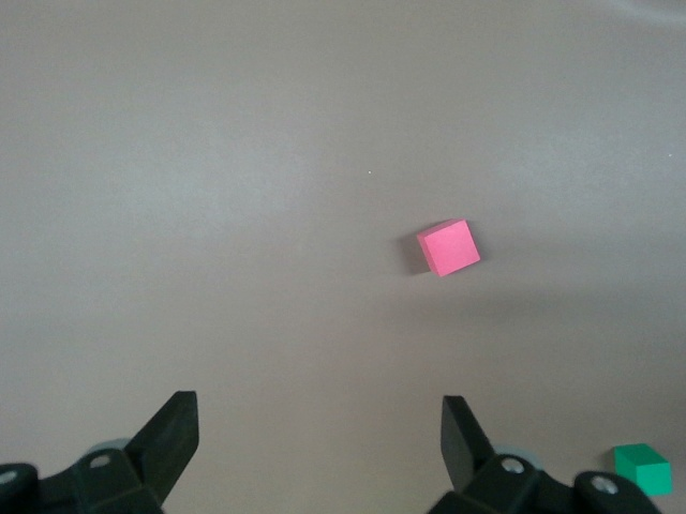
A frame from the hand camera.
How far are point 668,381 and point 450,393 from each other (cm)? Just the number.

33.6

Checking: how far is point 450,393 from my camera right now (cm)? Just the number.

64.1

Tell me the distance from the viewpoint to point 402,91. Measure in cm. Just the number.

58.7

